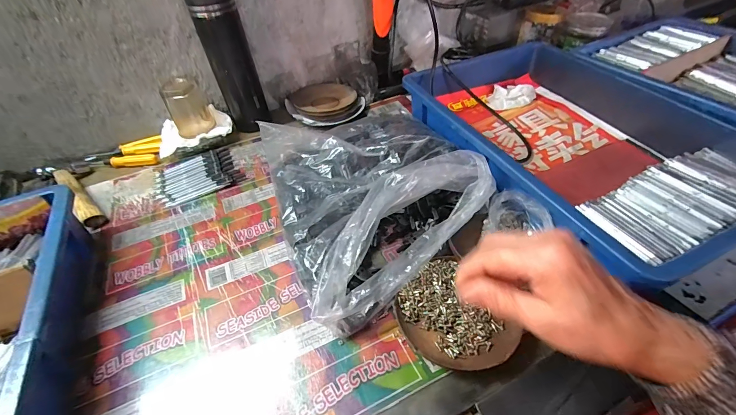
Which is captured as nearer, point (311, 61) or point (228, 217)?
point (228, 217)

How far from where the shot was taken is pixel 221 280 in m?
0.38

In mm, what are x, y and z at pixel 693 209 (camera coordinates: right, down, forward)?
(340, 2, 347)

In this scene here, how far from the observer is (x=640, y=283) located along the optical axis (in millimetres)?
275

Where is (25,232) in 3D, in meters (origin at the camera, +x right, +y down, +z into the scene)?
(-0.395, 0.028, 0.383)

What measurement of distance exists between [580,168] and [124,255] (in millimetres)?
610

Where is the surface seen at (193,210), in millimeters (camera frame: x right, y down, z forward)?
(-240, 4, 457)

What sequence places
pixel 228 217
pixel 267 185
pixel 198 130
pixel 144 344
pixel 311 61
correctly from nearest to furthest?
pixel 144 344
pixel 228 217
pixel 267 185
pixel 198 130
pixel 311 61

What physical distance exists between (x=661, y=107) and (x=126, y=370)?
28.02 inches

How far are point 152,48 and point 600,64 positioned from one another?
69.8 cm

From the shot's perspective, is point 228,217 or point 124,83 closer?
point 228,217

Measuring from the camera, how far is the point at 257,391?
11.41 inches

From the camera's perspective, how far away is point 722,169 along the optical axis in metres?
0.39

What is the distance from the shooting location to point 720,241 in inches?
11.48

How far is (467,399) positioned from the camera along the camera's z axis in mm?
273

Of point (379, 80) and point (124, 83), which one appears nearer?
point (124, 83)

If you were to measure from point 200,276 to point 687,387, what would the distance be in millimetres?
420

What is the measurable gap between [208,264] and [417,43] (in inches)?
21.69

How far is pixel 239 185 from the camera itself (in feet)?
1.60

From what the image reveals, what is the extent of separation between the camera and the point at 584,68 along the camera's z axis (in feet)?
1.75

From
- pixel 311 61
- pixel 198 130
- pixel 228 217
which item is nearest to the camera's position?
pixel 228 217

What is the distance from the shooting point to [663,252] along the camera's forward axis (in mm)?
331

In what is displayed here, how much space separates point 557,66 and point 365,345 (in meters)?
0.57
